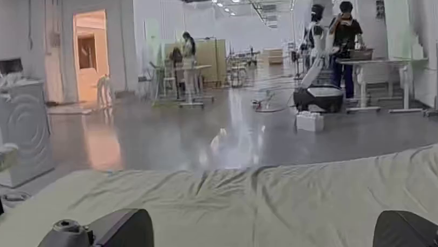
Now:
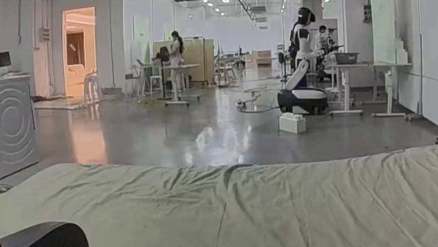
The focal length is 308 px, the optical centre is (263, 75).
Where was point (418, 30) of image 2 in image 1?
[433, 24]
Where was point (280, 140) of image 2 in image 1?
[298, 139]
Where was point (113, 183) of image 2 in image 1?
[136, 190]
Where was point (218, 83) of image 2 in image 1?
[231, 83]
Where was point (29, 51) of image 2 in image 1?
[41, 56]
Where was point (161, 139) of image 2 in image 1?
[176, 142]
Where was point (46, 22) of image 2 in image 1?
[57, 27]
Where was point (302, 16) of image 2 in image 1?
[315, 13]
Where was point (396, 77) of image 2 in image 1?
[412, 73]
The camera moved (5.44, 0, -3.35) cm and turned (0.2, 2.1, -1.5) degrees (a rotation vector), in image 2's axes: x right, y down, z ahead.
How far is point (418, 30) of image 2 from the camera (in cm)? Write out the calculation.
Same point in image 1: (433, 24)
Lens distortion: too large to triangulate
Depth by eye ≈ 356.1 cm
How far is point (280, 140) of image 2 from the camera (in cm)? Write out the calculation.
Same point in image 1: (298, 139)
Lens distortion: small
With the camera's turn undone = (298, 139) rotated by (-0.2, -2.1, 1.5) degrees = (285, 141)
Disparity in x = 285 - 280 = 5 px, too small to triangulate
Depth by eye ≈ 325.2 cm
